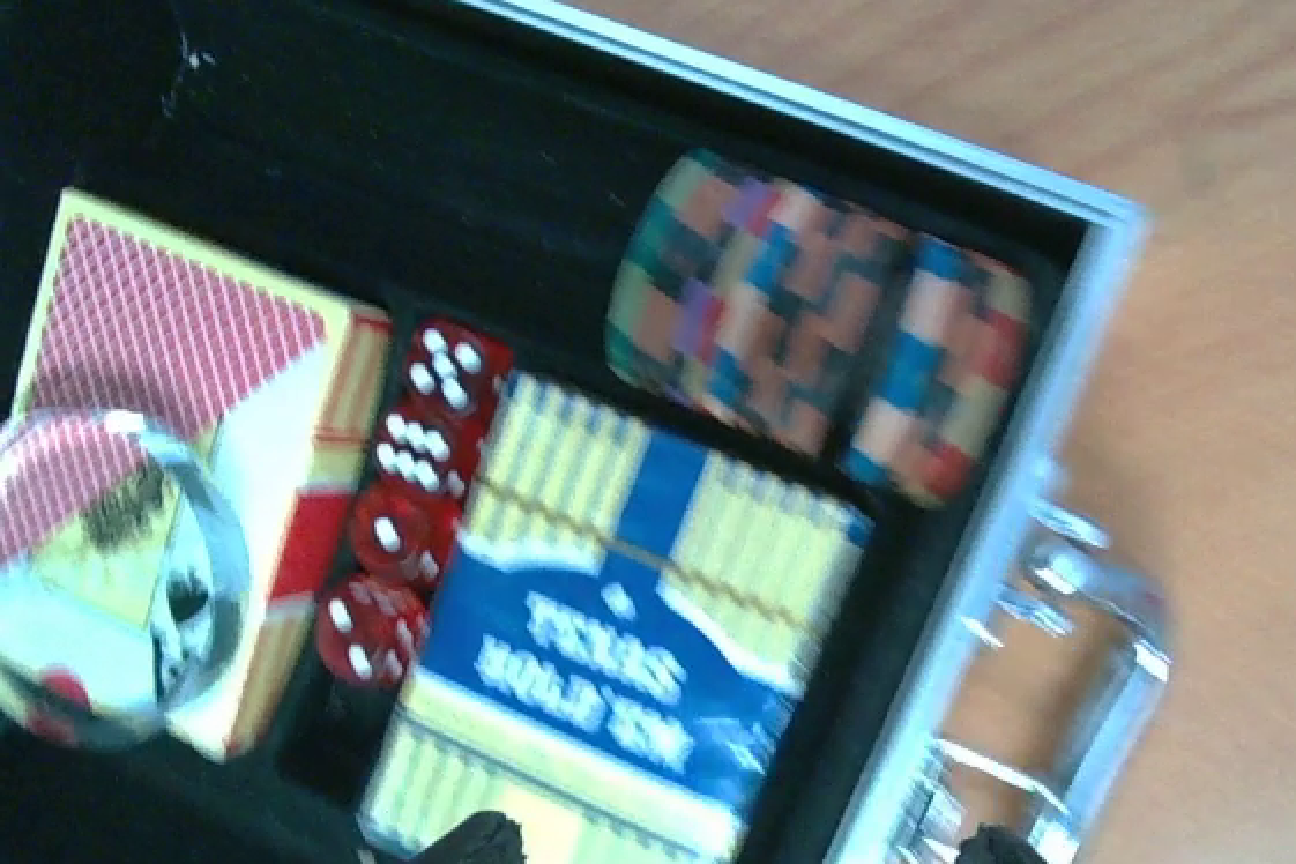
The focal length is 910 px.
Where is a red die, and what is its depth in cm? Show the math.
Position in the image: (373, 622)
Edge pixels: (355, 685), (383, 582)
Apparent span = sqrt((383 - 355)^2 + (685 - 582)^2) = 107 px
True span: about 2.1 cm
Depth = focal length * true span / apparent span = 910 * 2.1 / 107 = 17.9 cm
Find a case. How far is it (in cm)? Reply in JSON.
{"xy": [419, 155], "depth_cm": 17.8}
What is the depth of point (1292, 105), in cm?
15.7
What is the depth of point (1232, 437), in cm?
16.4
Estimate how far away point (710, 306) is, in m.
0.133
